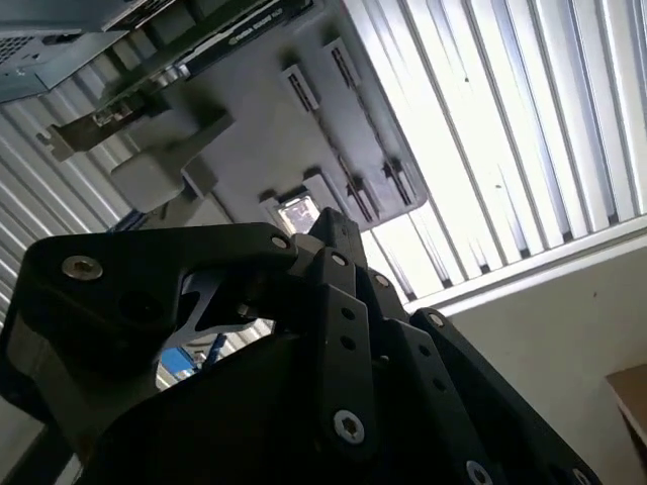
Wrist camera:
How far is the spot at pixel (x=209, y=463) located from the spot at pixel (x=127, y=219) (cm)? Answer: 24 centimeters
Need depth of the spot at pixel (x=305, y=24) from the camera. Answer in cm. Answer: 29 centimeters
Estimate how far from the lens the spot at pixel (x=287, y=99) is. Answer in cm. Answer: 32 centimeters
